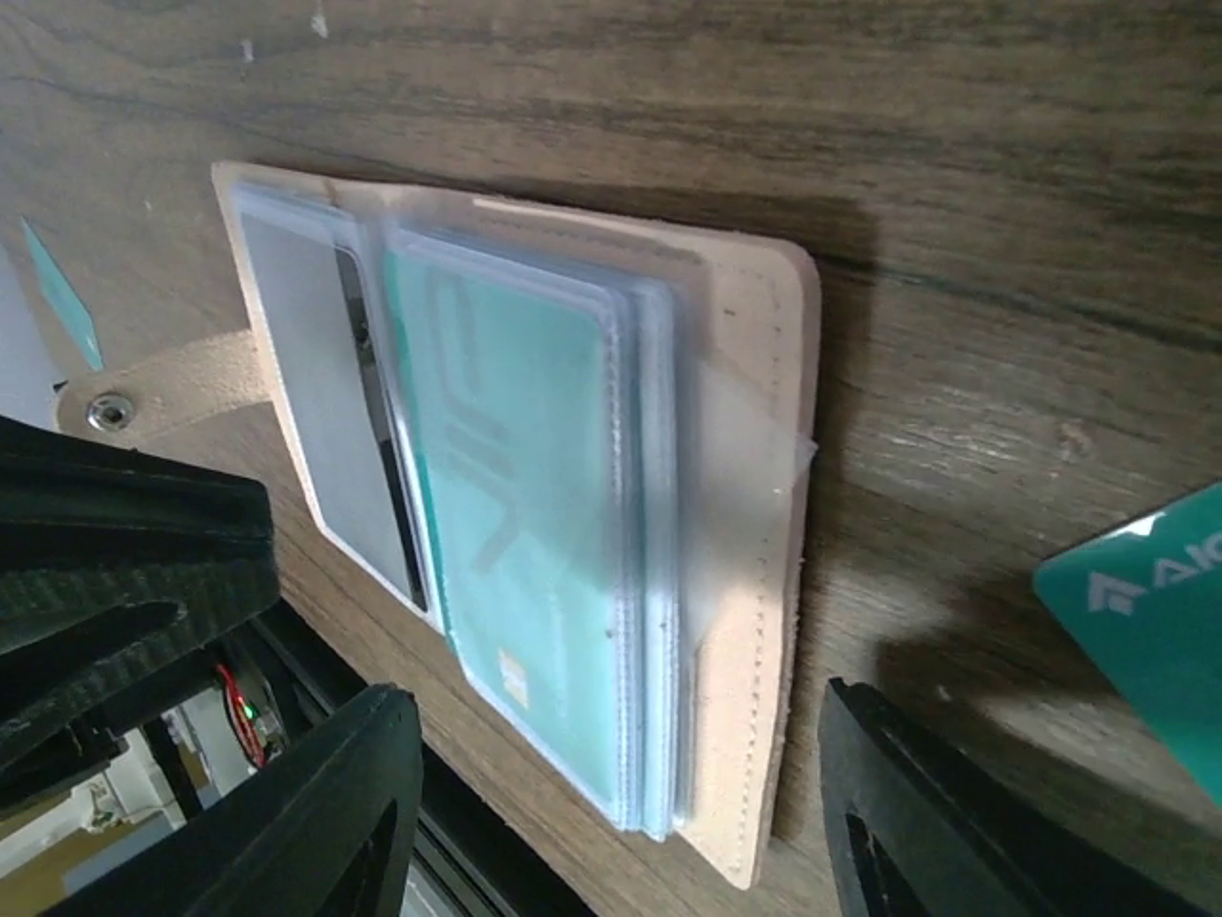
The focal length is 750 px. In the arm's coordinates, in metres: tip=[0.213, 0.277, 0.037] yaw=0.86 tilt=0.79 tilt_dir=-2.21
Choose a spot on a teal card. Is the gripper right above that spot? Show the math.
Teal card: at (1135, 593)
Spot straight below the gripper: (699, 665)
Offset right in the image ≈ 0.043 m
Offset up in the image ≈ 0.032 m
Image right, in the arm's axes = (cos(yaw), sin(yaw)) = (cos(0.86), sin(0.86)) = (0.652, 0.758)
Image up, in the arm's axes = (-sin(yaw), cos(yaw)) = (-0.758, 0.652)
Move = offset right * image right + offset up * image up = 0.043 * (0.652, 0.758) + 0.032 * (-0.758, 0.652) = (0.004, 0.053) m
Target = tip + move = (0.213, 0.277) + (0.004, 0.053) = (0.217, 0.330) m
Distance to move = sqrt(0.004^2 + 0.053^2) = 0.053 m
Lined up (within 0.02 m)? 0.053 >= 0.02, so no
